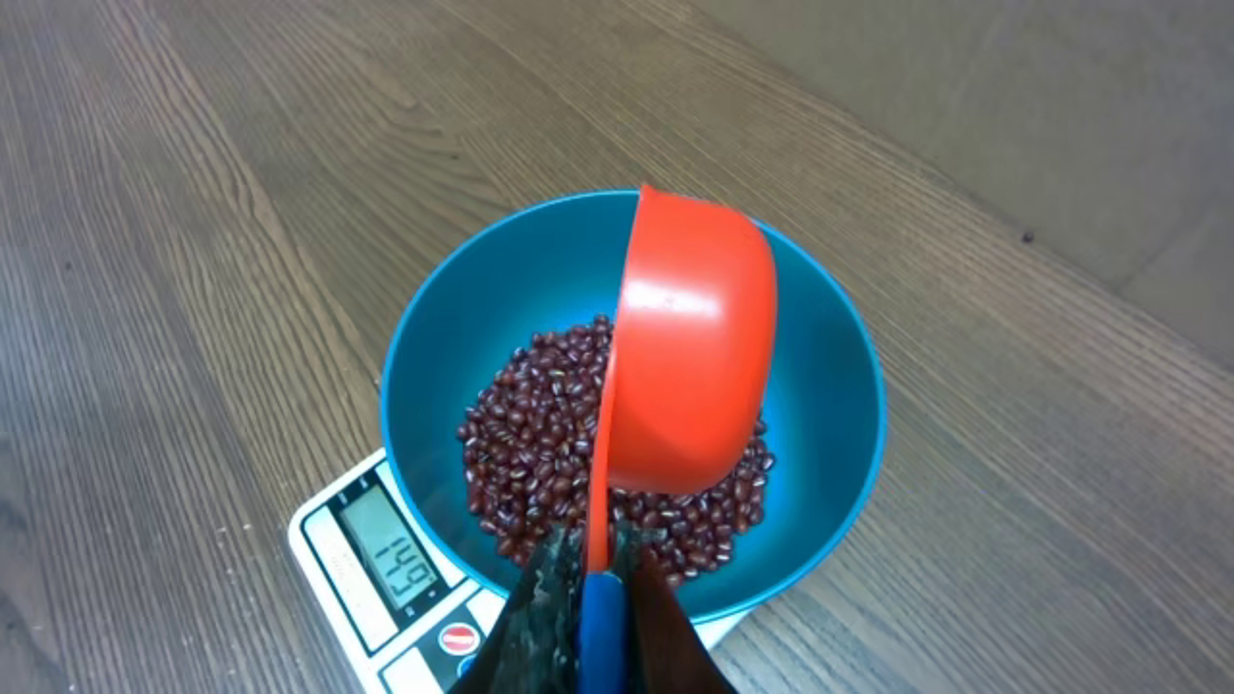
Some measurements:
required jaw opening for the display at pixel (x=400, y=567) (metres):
0.021
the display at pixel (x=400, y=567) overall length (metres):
0.050
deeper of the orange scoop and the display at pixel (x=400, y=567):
display
